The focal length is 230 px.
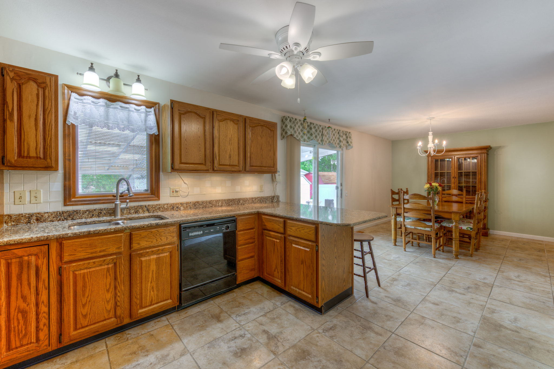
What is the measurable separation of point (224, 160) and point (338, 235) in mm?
1555

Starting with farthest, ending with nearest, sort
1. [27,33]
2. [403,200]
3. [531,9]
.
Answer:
[403,200] > [27,33] > [531,9]

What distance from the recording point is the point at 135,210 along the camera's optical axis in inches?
93.2

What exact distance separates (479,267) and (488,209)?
2800 mm

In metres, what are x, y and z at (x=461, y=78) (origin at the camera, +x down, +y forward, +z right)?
(-1.17, 2.54, 2.03)

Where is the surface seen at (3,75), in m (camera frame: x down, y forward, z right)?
(-0.78, 1.66, -1.96)

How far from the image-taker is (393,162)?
6469 millimetres

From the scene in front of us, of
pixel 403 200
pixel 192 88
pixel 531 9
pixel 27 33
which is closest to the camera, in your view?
pixel 531 9

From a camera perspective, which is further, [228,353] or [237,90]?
[237,90]

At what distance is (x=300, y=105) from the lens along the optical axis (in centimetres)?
348

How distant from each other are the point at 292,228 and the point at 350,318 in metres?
0.94

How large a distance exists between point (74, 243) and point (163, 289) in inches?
30.7

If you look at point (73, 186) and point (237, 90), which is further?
point (237, 90)

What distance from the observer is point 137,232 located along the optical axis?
6.17 feet

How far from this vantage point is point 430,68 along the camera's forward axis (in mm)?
2312

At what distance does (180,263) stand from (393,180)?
6111 millimetres

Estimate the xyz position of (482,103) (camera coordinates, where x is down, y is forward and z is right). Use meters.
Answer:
(-1.18, 3.36, 2.99)

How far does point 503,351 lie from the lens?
164 cm

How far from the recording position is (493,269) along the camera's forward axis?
310 cm

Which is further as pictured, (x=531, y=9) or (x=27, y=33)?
(x=27, y=33)

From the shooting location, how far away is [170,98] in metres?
2.67

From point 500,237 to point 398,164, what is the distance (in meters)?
2.63

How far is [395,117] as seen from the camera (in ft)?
13.7
